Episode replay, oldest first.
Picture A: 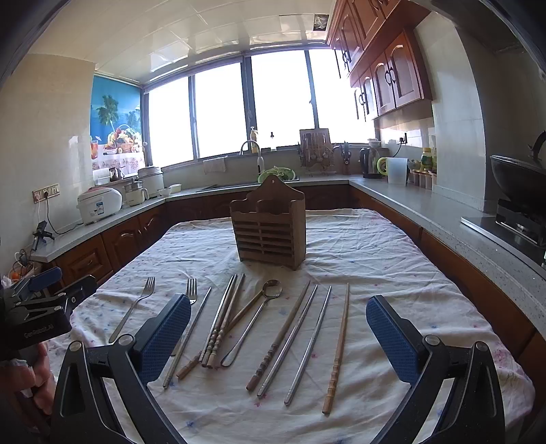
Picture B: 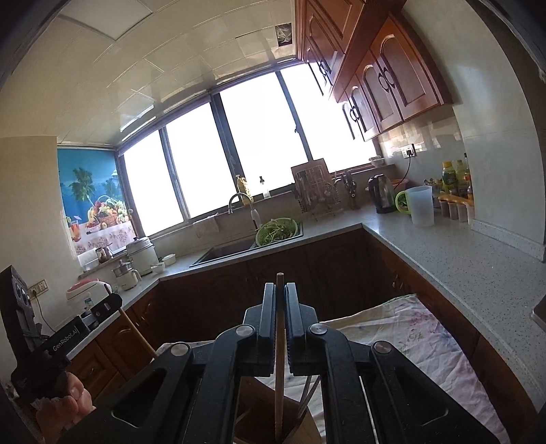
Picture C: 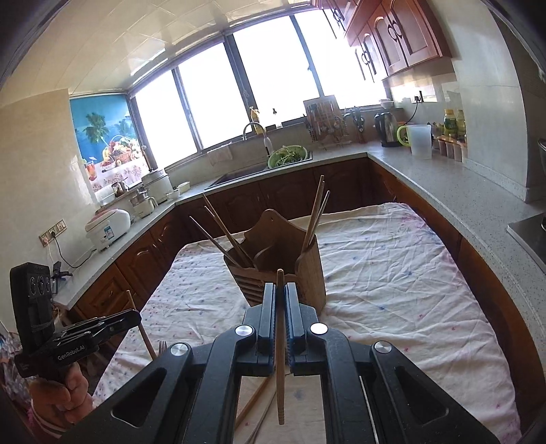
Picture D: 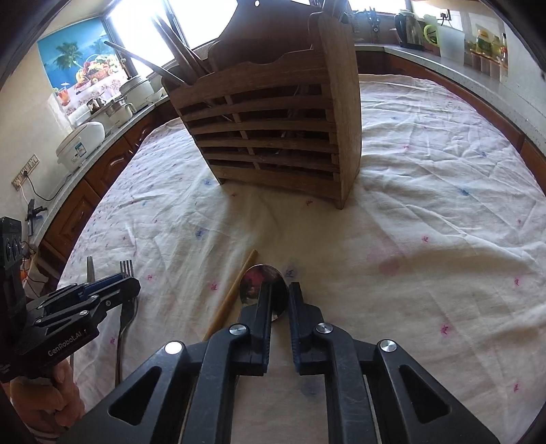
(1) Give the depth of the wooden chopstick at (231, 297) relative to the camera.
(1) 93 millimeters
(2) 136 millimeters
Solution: (2)
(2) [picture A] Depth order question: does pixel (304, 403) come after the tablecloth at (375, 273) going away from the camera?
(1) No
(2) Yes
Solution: (1)
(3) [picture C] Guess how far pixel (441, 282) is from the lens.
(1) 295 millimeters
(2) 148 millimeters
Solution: (1)
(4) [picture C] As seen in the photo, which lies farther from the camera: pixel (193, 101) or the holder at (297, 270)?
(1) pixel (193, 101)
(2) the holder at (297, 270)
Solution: (1)
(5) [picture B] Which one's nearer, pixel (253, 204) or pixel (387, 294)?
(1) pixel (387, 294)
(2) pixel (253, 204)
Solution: (1)
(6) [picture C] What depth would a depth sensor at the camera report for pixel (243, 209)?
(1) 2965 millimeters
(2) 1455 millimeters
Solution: (2)
